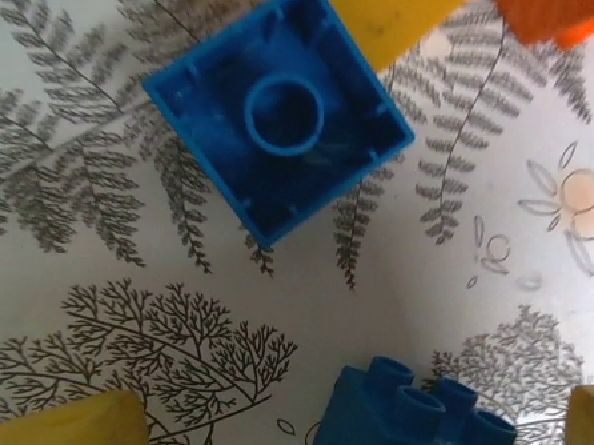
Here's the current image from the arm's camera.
Find the distance between the spot at pixel (268, 117) and the camera. No need to be exact.
The camera is 9 centimeters from the spot at pixel (268, 117).
Find the distance between the spot at pixel (316, 41) and the camera. No need to be exact.
The camera is 9 centimeters from the spot at pixel (316, 41).
Find the distance between the spot at pixel (328, 349) and the camera. No need to be exact.
The camera is 11 centimeters from the spot at pixel (328, 349).
